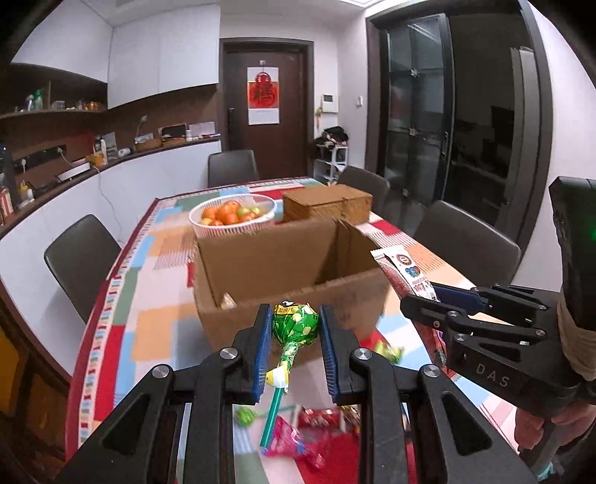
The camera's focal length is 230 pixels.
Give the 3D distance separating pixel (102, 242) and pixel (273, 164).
about 2024 millimeters
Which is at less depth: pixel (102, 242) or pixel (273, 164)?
pixel (102, 242)
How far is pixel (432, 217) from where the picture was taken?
about 647 millimeters
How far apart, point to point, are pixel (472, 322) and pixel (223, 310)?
about 197 millimeters
